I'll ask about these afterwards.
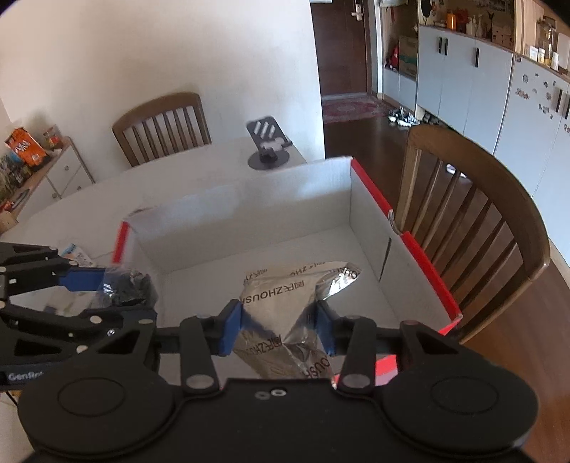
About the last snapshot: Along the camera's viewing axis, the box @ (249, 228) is 0.324 metres out.
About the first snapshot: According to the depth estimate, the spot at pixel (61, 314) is 0.325 metres from the camera.
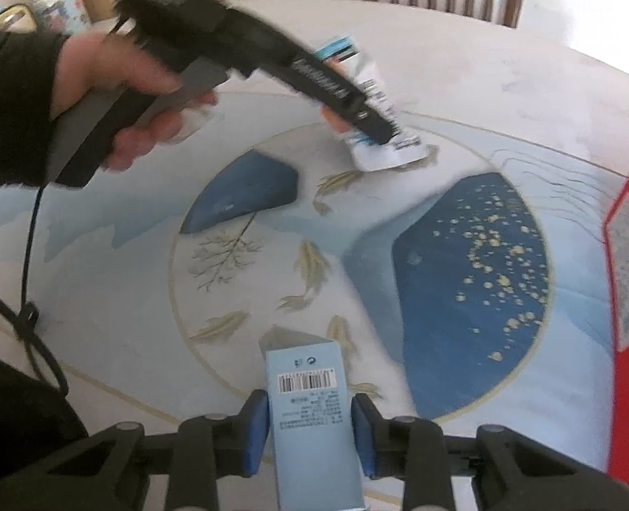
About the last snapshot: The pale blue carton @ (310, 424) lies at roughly 0.128 metres from the camera.
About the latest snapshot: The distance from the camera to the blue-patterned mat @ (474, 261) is 0.235 metres.
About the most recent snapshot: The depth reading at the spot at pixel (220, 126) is 0.342 metres.
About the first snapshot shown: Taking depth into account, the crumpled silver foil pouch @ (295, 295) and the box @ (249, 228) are 0.199 metres apart.
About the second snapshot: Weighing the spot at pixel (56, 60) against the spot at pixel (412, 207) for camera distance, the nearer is the spot at pixel (56, 60).
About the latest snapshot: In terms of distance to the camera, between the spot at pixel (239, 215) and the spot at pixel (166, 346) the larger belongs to the spot at pixel (239, 215).
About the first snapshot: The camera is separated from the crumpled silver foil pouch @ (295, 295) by 0.135 metres.
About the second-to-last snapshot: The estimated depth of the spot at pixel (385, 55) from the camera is 2.109 metres.
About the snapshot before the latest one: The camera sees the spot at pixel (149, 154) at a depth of 1.156 metres.
